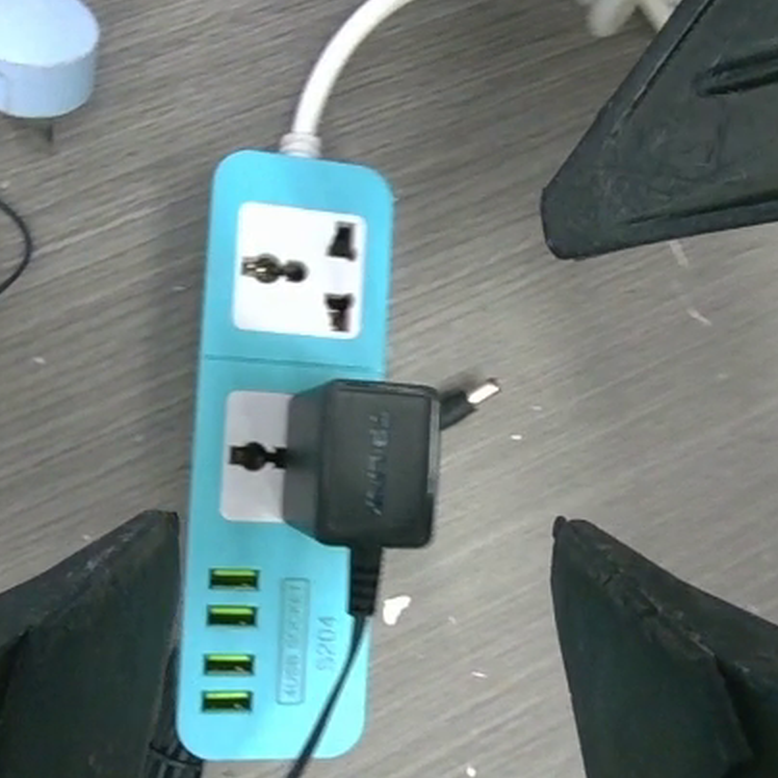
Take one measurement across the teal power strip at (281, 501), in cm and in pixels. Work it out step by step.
True span ≈ 15.8 cm
Edges: (262, 760), (307, 158)
Apparent span = √((307 − 262)² + (760 − 158)²) = 604 px
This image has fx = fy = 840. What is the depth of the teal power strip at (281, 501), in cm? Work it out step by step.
Depth = focal length × true span / apparent span = 840 × 15.8 / 604 = 22.0 cm
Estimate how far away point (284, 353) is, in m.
0.22
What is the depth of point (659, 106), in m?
0.14
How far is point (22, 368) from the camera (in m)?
0.24
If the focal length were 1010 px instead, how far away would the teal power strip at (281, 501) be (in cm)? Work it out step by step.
Depth = focal length × true span / apparent span = 1010 × 15.8 / 604 = 26.4 cm
